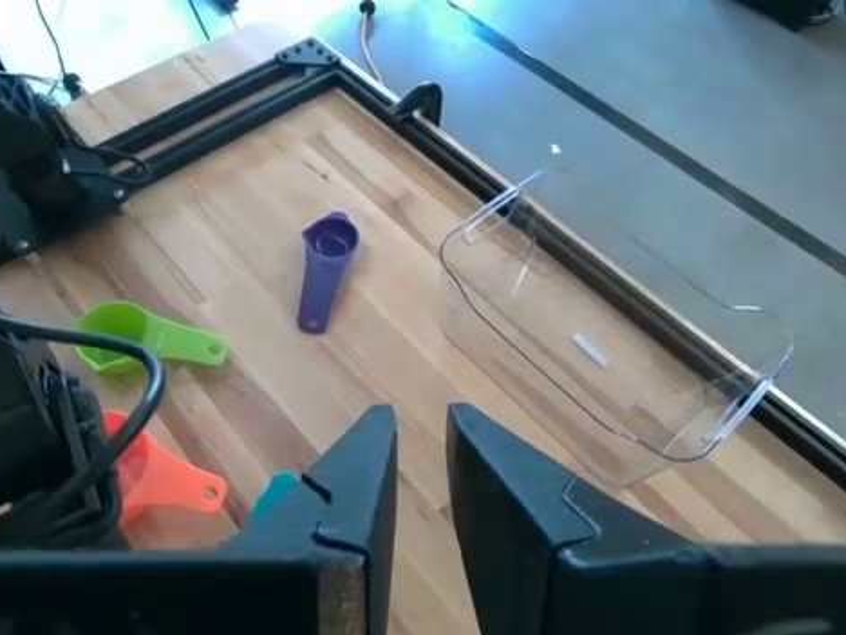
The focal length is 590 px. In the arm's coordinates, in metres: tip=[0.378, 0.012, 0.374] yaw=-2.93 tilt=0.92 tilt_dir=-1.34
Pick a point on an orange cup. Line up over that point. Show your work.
Orange cup: at (161, 480)
Going straight down, the gripper lands at: (399, 626)
Offset right in the picture ≈ -0.176 m
Offset up in the picture ≈ 0.092 m
Picture right, in the arm's axes = (cos(yaw), sin(yaw)) = (cos(-2.93), sin(-2.93)) = (-0.978, -0.210)
Picture up, in the arm's axes = (-sin(yaw), cos(yaw)) = (0.210, -0.978)
Move = offset right × picture right + offset up × picture up = -0.176 × (-0.978, -0.210) + 0.092 × (0.210, -0.978) = (0.191, -0.053) m
New position = tip + move = (0.378, 0.012) + (0.191, -0.053) = (0.569, -0.041) m
Length of the move = √(0.191² + (-0.053)²) = 0.198 m
Lined up before moving (within 0.02 m)? 0.198 ≥ 0.02, so no
